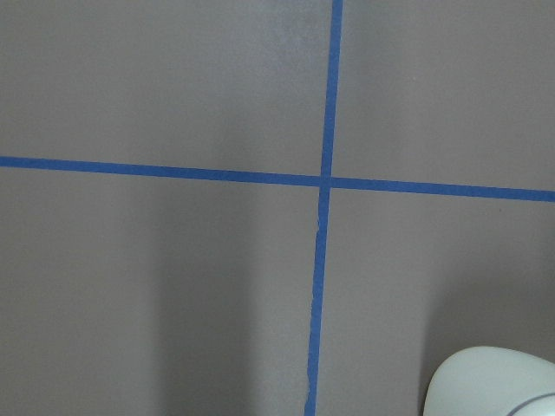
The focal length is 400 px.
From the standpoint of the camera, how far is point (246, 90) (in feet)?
1.261

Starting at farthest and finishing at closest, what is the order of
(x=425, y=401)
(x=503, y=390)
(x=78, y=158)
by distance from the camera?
(x=78, y=158) → (x=425, y=401) → (x=503, y=390)

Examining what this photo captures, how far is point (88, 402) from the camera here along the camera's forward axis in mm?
379

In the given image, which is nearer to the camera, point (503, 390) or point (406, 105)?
point (503, 390)

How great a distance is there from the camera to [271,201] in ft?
1.248

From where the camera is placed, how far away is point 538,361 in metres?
0.317

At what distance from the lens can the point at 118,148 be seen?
1.268ft

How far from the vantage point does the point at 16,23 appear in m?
0.394

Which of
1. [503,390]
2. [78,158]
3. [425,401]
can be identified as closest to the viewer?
[503,390]

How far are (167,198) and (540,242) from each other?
35.2 cm

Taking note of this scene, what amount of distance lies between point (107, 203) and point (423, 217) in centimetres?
30.1

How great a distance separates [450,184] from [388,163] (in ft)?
0.198

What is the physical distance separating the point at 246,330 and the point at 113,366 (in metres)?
0.132

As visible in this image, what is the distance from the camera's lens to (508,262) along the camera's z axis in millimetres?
372

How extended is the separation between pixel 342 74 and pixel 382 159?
8.9 centimetres

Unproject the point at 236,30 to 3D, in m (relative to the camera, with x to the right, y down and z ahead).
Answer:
(-0.041, -0.170, 0.387)

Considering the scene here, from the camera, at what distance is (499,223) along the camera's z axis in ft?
1.226

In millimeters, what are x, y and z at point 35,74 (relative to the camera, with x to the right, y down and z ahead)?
(-238, -129, 392)

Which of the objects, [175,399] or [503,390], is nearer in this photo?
[503,390]

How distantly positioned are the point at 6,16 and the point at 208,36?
0.669 ft

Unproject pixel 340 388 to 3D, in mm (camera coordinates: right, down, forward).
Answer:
(58, 170, 373)

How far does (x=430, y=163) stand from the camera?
377 millimetres
